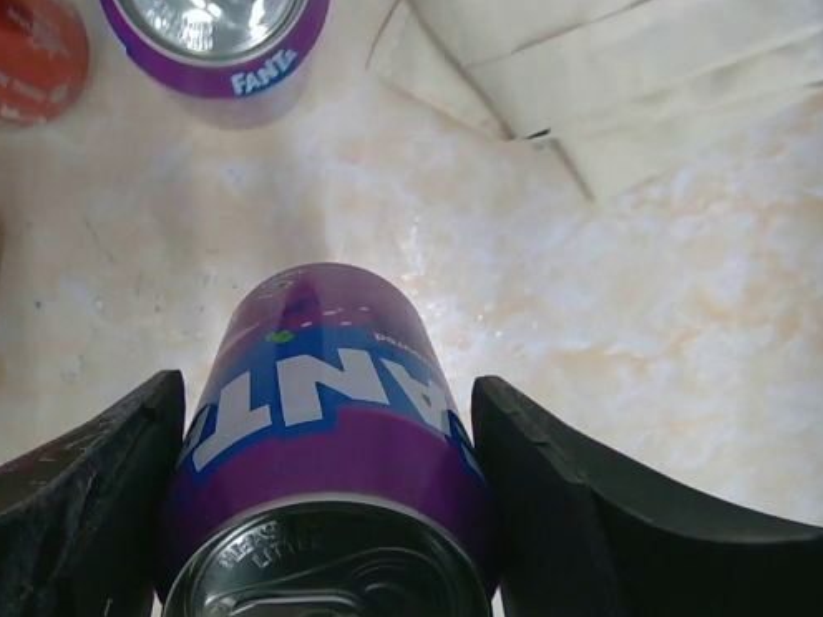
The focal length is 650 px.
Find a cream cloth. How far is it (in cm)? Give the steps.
Pixel: (634, 24)
Endpoints: (377, 43), (822, 43)
Span in pixels = 822 - 377 = 445 px
Actual span ~ 18.6 cm
Distance = focal length * actual span / span in pixels = 650 * 18.6 / 445 = 27.2 cm
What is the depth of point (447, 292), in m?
0.305
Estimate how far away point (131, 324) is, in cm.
29.1
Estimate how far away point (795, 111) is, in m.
0.311
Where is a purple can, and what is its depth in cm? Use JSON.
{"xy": [327, 516], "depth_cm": 9.5}
